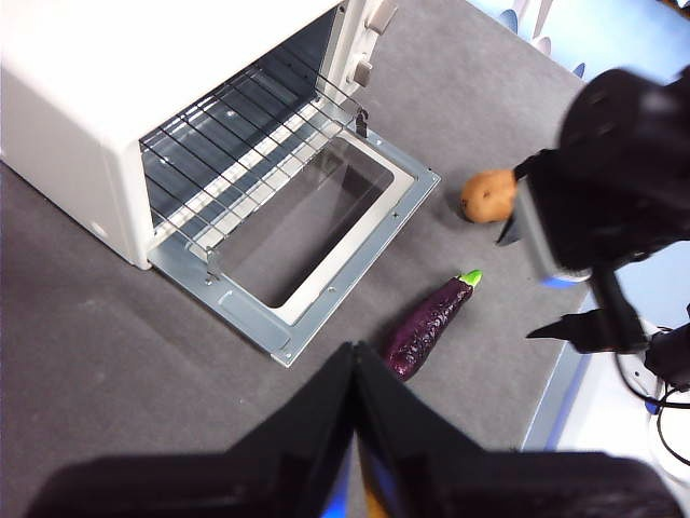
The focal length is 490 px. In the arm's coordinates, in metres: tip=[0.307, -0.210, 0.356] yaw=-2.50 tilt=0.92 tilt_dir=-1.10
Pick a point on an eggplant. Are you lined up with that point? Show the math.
Eggplant: at (428, 325)
Where the gripper would land if it went straight down: (266, 502)
Error right in the image ≈ 0.146 m
Error up in the image ≈ 0.158 m
Image right, in the arm's axes = (cos(yaw), sin(yaw)) = (cos(-2.50), sin(-2.50)) = (-0.801, -0.598)
Image up, in the arm's axes = (-sin(yaw), cos(yaw)) = (0.598, -0.801)
Move = error right × image right + error up × image up = 0.146 × (-0.801, -0.598) + 0.158 × (0.598, -0.801) = (-0.022, -0.214) m
New position = tip + move = (0.307, -0.210) + (-0.022, -0.214) = (0.285, -0.424) m
Length of the move = √((-0.022)² + (-0.214)²) = 0.215 m
Lined up (within 0.02 m)? 0.215 ≥ 0.02, so no
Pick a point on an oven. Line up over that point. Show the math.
Oven: at (109, 97)
Where the gripper would land if it went straight down: (266, 502)
Error right in the image ≈ -0.130 m
Error up in the image ≈ 0.211 m
Image right, in the arm's axes = (cos(yaw), sin(yaw)) = (cos(-2.50), sin(-2.50)) = (-0.801, -0.598)
Image up, in the arm's axes = (-sin(yaw), cos(yaw)) = (0.598, -0.801)
Move = error right × image right + error up × image up = -0.130 × (-0.801, -0.598) + 0.211 × (0.598, -0.801) = (0.230, -0.091) m
New position = tip + move = (0.307, -0.210) + (0.230, -0.091) = (0.537, -0.301) m
Length of the move = √(0.230² + (-0.091)²) = 0.247 m
Lined up already (within 0.02 m)? 0.247 ≥ 0.02, so no
